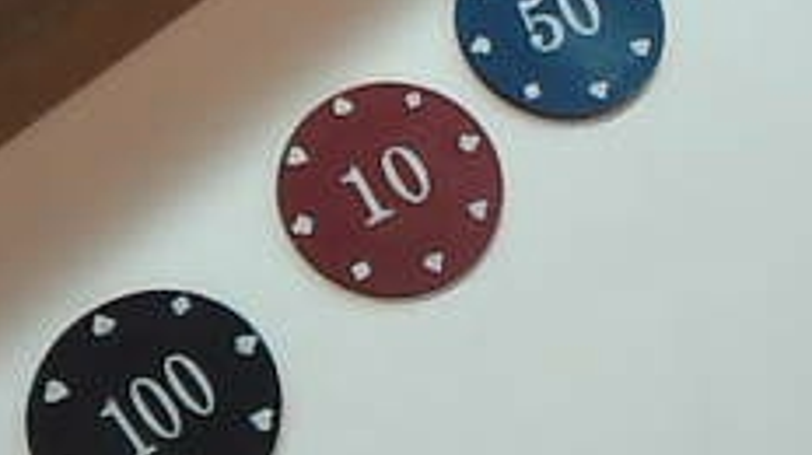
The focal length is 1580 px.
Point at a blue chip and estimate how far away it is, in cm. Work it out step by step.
Position in the image: (561, 15)
Edges: (456, 22), (663, 22)
Span in pixels = 663 - 456 = 207 px
True span ≈ 3.8 cm
Distance from the camera = focal length × true span / span in pixels = 1580 × 3.8 / 207 = 29.0 cm
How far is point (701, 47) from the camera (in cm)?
29.2
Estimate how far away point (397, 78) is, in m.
0.280
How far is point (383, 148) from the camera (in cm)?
27.2
